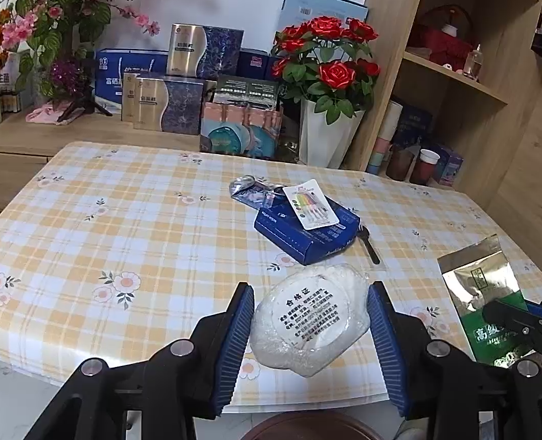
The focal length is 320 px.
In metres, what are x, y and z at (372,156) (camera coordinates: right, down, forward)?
(0.285, -0.181, 0.848)

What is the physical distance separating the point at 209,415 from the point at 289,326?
5.3 cm

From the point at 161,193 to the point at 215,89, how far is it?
1.361 ft

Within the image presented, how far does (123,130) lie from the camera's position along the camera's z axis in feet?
2.833

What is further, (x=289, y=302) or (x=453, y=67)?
(x=453, y=67)

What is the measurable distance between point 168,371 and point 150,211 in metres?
0.493

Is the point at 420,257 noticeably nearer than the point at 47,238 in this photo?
No

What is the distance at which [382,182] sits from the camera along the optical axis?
80.9 centimetres

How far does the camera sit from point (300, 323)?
0.113 metres

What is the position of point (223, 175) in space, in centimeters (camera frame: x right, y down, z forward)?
(-10.4, -9.5, 67.3)

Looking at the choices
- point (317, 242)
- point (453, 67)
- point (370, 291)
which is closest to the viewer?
point (370, 291)

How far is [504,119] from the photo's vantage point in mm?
738

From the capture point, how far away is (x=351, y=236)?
0.528 metres

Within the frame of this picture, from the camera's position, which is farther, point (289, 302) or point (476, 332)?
point (476, 332)

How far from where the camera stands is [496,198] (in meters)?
0.881

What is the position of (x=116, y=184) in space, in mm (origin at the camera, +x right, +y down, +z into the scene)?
(-308, -68, 569)

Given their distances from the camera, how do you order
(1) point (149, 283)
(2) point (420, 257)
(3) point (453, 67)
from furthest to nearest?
1. (3) point (453, 67)
2. (2) point (420, 257)
3. (1) point (149, 283)

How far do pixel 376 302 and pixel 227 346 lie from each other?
2.10 inches

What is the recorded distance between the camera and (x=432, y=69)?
0.656m

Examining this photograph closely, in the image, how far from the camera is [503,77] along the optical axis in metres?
0.710

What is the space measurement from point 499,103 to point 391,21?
0.439 meters

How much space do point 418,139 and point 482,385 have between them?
118.0 cm

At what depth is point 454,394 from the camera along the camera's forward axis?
0.175 feet
